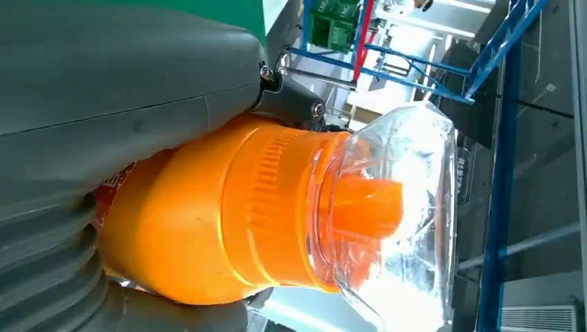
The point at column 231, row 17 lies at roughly 0.620 m from the camera.
